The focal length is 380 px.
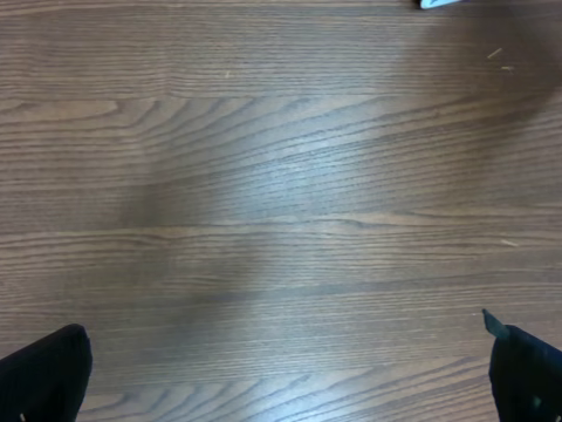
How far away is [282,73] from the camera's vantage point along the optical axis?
1.256ft

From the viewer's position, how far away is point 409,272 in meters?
0.403

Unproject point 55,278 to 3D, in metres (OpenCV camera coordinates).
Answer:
(-0.217, 0.065, 0.366)

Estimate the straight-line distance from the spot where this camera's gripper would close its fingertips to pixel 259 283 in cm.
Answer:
29.5

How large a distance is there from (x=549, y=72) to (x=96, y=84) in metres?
0.478

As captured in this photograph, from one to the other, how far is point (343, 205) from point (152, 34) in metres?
0.253

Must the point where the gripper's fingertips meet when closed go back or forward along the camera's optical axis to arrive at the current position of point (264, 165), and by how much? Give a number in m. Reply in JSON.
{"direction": "forward", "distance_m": 0.288}

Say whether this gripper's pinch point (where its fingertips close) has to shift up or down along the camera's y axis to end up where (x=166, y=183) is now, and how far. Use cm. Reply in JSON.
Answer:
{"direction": "up", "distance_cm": 6.1}

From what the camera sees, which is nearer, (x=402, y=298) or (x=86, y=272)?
(x=86, y=272)

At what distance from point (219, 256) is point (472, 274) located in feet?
0.897

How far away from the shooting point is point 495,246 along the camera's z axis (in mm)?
413

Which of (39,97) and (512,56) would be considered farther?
(512,56)

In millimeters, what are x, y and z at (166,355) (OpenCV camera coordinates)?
(-114, 145, 379)

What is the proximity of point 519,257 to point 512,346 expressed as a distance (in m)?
0.400

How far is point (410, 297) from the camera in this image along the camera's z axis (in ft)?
1.326

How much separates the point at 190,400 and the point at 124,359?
0.254 feet

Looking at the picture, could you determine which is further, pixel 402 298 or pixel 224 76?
pixel 402 298

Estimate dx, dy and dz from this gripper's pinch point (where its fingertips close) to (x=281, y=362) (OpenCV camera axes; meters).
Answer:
(0.000, 0.122, 0.296)

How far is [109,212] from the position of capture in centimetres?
36.9

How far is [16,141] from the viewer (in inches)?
14.13

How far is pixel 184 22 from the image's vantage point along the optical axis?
0.372 metres

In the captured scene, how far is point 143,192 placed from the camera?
1.220 ft

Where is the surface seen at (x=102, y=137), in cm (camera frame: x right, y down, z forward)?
(-17.2, -7.0, 36.7)

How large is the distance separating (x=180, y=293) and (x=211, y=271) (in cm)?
3.7

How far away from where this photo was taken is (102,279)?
1.216 ft
